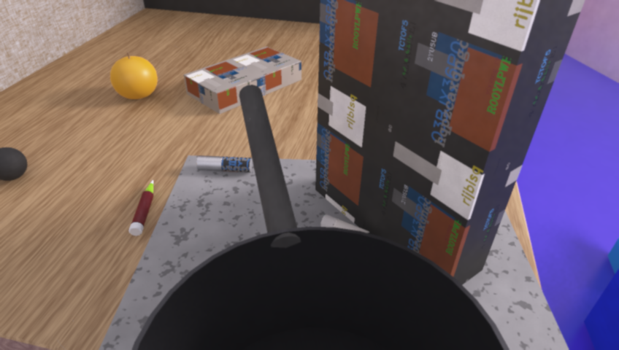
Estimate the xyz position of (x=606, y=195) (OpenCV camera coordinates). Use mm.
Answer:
(1298, 91, 1928)

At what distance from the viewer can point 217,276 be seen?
0.29 meters

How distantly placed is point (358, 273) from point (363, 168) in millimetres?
129

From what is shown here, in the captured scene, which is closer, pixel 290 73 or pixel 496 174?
pixel 496 174

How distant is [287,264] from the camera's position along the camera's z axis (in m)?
0.32

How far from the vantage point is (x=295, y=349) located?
1.155 ft

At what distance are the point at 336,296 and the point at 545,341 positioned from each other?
0.18 metres

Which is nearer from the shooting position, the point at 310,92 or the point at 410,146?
the point at 410,146

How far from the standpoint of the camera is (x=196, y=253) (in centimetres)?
43.7

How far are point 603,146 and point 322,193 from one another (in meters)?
2.28

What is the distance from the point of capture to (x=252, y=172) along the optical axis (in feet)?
1.78

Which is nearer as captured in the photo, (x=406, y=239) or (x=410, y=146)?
(x=410, y=146)

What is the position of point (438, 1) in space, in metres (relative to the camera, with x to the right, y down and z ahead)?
(0.084, -0.114, 0.289)

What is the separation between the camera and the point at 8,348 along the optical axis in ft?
1.23

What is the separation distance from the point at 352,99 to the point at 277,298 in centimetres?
18.5

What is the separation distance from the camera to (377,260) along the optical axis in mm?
308

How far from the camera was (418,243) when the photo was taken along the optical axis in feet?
1.30
